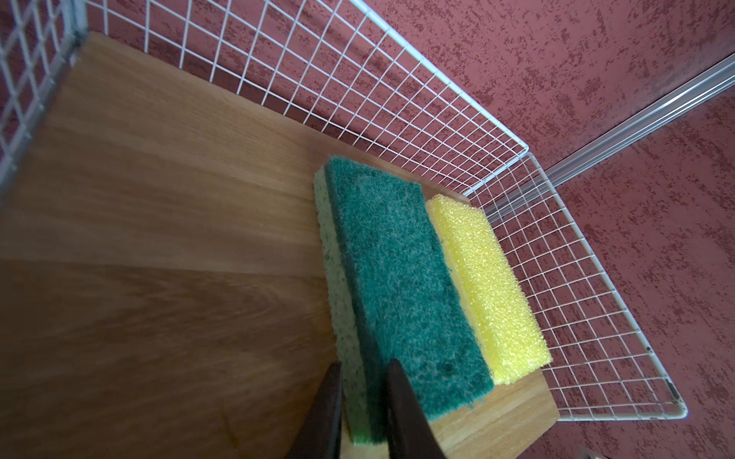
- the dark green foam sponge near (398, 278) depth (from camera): 12.0 centimeters.
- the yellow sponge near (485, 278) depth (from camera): 17.0 centimeters.
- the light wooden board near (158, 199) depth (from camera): 9.2 centimeters.
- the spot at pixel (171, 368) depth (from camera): 7.4 centimeters.
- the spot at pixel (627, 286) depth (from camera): 50.4 centimeters.
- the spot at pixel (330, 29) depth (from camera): 26.0 centimeters.
